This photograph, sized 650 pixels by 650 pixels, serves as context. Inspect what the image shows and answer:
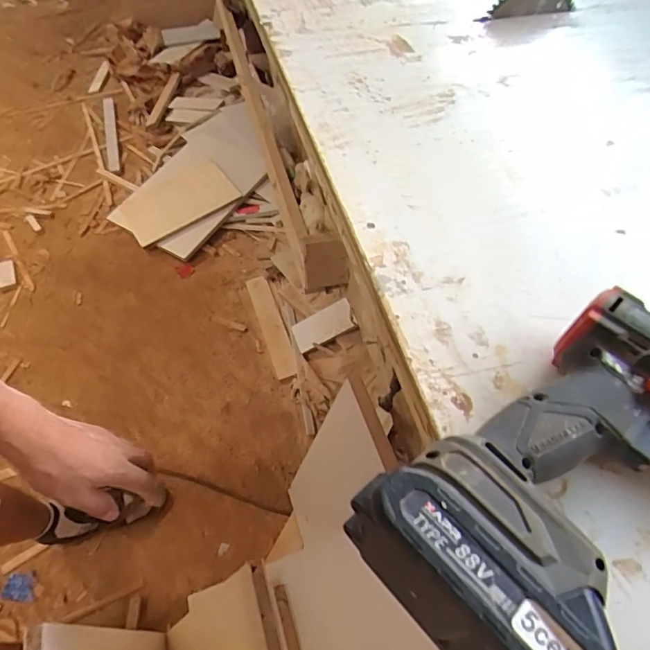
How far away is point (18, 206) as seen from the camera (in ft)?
5.289

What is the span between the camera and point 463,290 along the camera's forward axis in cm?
36.2

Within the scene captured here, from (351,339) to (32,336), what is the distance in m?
0.895

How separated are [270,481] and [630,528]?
87.9 cm

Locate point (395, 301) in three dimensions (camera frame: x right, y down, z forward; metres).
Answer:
(0.054, -0.018, 0.356)

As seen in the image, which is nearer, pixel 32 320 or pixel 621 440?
pixel 621 440

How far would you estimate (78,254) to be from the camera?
1438mm

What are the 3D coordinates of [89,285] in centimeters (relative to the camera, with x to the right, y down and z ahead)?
(-69.4, -11.8, 137.6)

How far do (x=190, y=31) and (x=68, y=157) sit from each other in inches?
36.16

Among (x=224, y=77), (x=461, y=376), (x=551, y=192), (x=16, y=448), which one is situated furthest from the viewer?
(x=224, y=77)

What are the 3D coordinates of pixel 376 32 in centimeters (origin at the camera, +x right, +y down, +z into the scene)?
(7.0, -39.4, 62.8)

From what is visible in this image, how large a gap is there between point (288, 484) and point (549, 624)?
91.6cm

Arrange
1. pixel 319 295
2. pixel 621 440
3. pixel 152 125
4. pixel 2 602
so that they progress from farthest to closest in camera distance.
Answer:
1. pixel 152 125
2. pixel 319 295
3. pixel 2 602
4. pixel 621 440

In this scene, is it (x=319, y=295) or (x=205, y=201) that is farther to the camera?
(x=205, y=201)

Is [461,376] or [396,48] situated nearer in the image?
[461,376]

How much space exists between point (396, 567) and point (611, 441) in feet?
0.435

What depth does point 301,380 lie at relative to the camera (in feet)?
3.797

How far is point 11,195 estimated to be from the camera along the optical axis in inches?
63.79

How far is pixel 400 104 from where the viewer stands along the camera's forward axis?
1.693 ft

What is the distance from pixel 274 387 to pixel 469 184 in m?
0.836

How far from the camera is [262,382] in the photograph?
3.901 feet

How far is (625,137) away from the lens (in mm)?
488

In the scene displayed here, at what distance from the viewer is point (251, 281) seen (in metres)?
1.384
